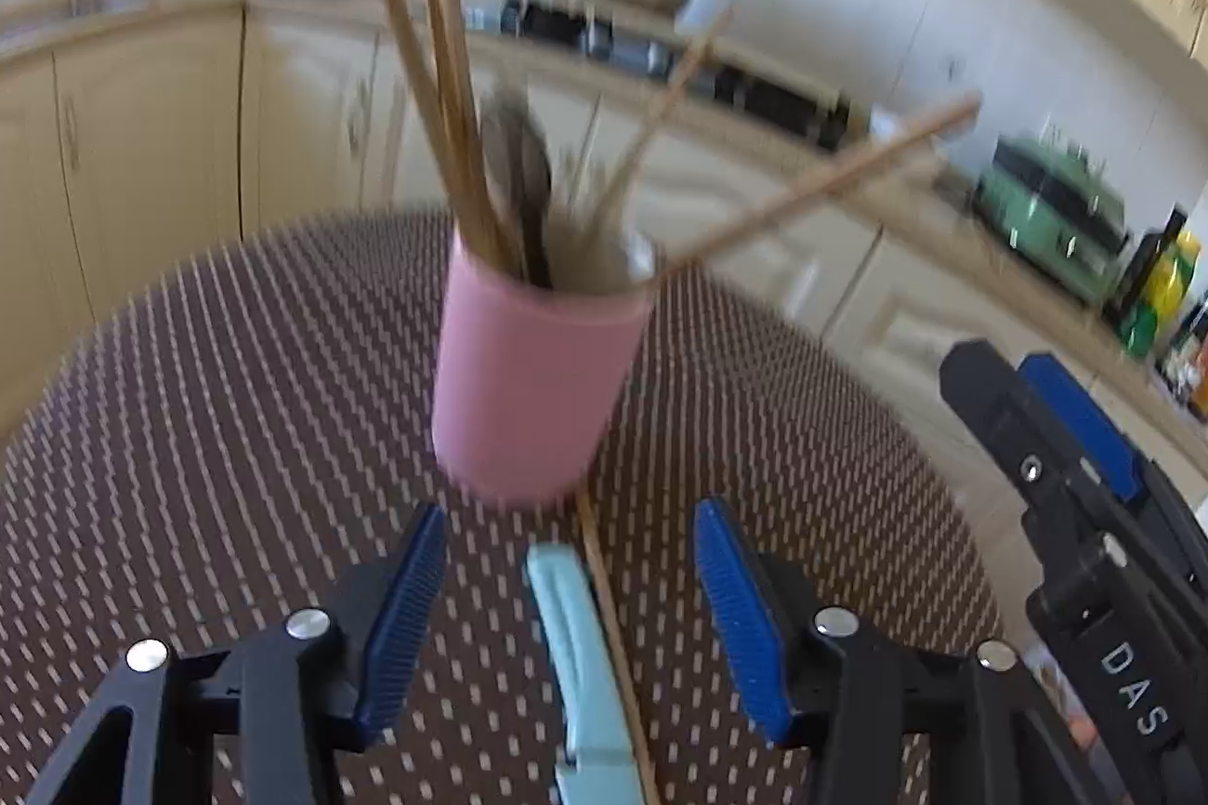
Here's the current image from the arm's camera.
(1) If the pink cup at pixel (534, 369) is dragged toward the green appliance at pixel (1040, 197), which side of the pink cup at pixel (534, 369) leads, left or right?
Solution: Right.
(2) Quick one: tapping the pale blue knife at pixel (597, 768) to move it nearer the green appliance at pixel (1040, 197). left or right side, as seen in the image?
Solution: Left.
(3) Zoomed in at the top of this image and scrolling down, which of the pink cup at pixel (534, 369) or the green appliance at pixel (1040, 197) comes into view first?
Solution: The green appliance.
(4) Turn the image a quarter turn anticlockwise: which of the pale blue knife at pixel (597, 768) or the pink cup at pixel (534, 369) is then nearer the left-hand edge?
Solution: The pink cup.
